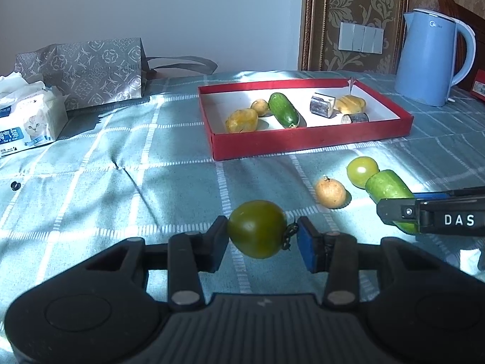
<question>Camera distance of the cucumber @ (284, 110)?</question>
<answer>About 14.6in from the camera.</answer>
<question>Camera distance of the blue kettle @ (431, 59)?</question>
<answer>About 20.0in from the camera.</answer>
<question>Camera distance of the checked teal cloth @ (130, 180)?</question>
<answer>About 10.4in from the camera.</answer>
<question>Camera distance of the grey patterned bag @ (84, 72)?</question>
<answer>About 15.7in from the camera.</answer>
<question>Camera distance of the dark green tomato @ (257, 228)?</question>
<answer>About 5.2in from the camera.</answer>
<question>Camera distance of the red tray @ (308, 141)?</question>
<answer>About 12.9in from the camera.</answer>
